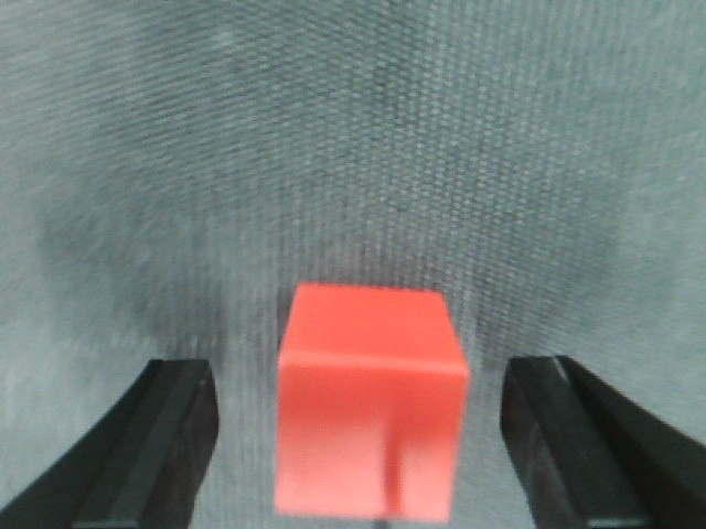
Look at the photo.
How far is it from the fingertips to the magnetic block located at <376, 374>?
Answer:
2.3 cm in a straight line.
